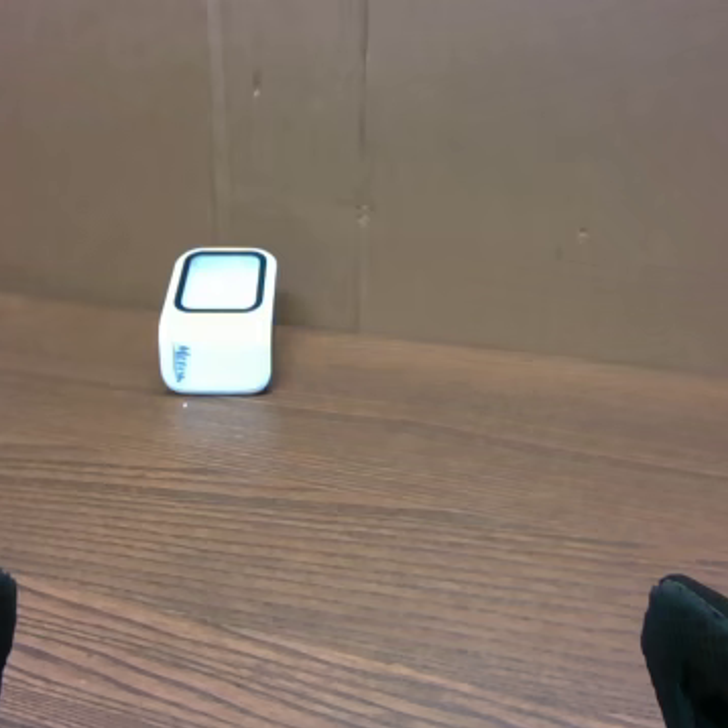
Operator: In image terms, is the small white box-shaped plastic scanner left of the end effector?
Robot: yes
Operator: Estimate the distance from the camera to the small white box-shaped plastic scanner. Report lengths in cm.
Robot: 52.4
